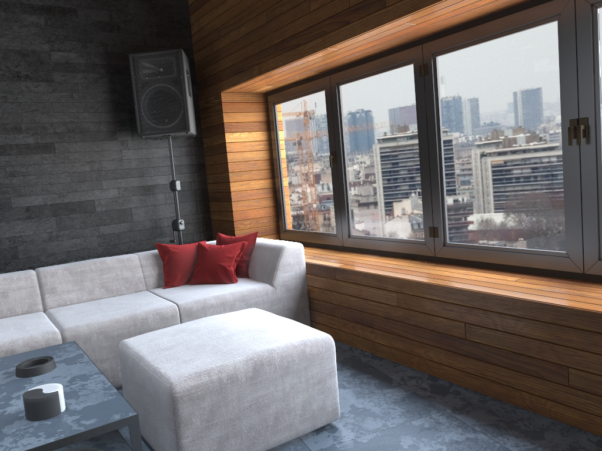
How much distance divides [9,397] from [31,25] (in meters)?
3.36

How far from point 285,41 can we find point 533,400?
2.73 metres

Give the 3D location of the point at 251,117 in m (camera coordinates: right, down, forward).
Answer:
(-0.46, -0.98, 4.80)

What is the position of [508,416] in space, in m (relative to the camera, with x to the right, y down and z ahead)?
(0.95, 0.88, 2.38)

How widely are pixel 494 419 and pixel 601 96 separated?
1.57 meters

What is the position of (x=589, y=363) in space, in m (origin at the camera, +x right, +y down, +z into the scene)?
(1.19, 0.57, 2.15)

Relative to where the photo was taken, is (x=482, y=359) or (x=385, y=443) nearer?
(x=385, y=443)

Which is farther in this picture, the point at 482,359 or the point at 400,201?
the point at 400,201

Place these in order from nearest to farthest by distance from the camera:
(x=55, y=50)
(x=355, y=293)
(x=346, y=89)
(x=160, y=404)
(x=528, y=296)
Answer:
(x=160, y=404)
(x=528, y=296)
(x=355, y=293)
(x=346, y=89)
(x=55, y=50)

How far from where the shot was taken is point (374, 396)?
107 inches

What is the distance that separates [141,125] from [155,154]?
0.47m

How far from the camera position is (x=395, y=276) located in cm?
307

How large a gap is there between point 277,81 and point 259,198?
1118 millimetres

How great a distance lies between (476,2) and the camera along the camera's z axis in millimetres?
2599

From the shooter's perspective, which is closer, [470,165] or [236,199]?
[470,165]

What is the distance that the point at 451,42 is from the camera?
10.0 ft

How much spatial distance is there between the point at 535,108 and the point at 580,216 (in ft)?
1.98

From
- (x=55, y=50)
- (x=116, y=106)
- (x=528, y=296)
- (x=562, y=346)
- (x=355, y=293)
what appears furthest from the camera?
(x=116, y=106)

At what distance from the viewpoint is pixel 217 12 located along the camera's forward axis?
4.49 m

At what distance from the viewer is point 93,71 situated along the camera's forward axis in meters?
4.50

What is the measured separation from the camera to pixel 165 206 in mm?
4896

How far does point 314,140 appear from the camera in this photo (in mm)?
4348

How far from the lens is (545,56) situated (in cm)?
262
